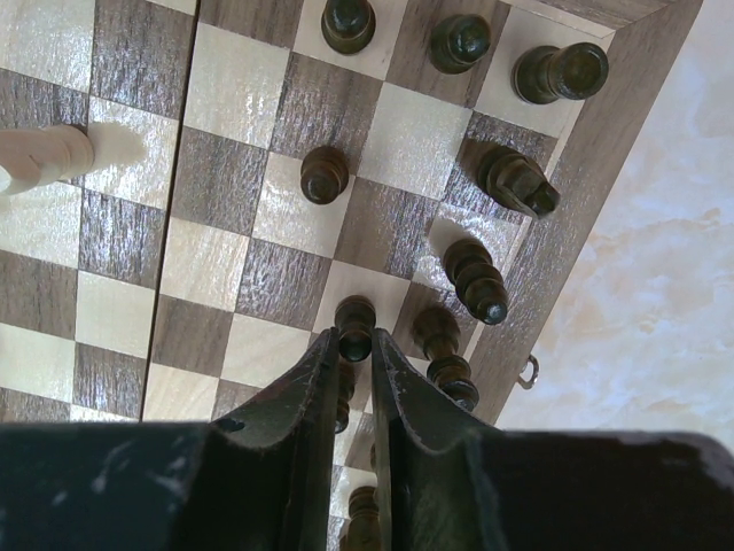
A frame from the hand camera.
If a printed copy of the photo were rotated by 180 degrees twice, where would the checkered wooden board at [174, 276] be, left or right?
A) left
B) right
A) left
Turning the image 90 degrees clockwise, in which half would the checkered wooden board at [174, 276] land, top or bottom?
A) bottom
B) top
B) top
